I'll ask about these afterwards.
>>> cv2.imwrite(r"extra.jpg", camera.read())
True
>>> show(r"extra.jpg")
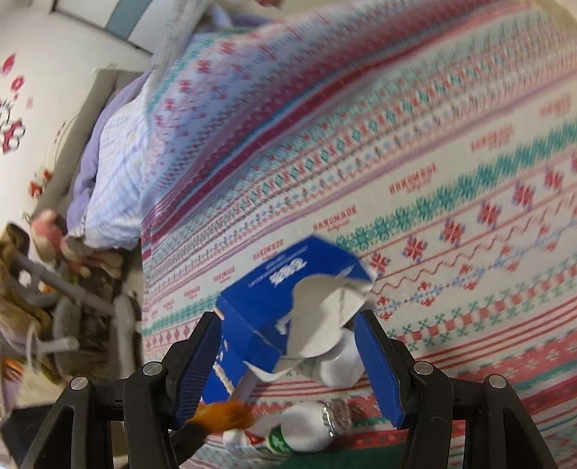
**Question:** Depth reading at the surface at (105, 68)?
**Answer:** 160.1 centimeters or so.

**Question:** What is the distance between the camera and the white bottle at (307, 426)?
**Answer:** Approximately 14.1 centimeters.

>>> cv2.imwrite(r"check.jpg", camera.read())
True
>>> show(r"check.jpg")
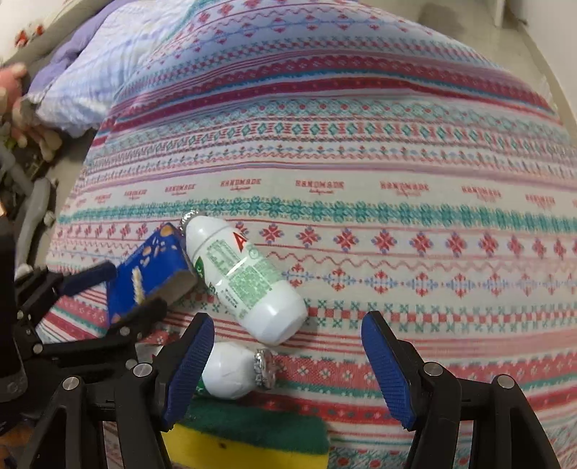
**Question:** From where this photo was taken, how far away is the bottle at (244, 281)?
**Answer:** The camera is 15.9 centimeters from the bottle at (244, 281).

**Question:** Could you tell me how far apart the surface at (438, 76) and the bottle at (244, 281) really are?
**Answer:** Approximately 29.1 centimeters.

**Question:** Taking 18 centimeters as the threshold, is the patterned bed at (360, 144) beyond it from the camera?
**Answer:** yes

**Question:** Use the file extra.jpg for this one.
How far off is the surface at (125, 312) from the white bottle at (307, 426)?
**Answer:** 136.0 centimeters

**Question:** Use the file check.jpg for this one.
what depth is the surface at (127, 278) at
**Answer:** Roughly 19.6 centimeters.

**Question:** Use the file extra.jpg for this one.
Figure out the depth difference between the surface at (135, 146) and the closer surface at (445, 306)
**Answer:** 29.6 centimeters.

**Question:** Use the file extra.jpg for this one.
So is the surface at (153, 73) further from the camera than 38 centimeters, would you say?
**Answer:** no

